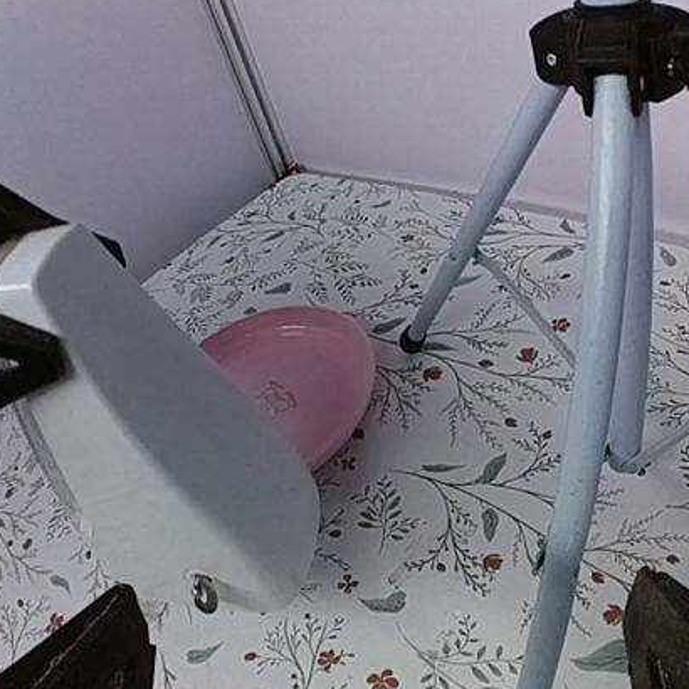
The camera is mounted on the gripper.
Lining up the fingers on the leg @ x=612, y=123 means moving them 0.06 m to the right and 0.08 m up.
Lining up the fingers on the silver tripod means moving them 0.07 m to the right and 0.10 m up.
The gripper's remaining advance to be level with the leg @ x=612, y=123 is 0.09 m.
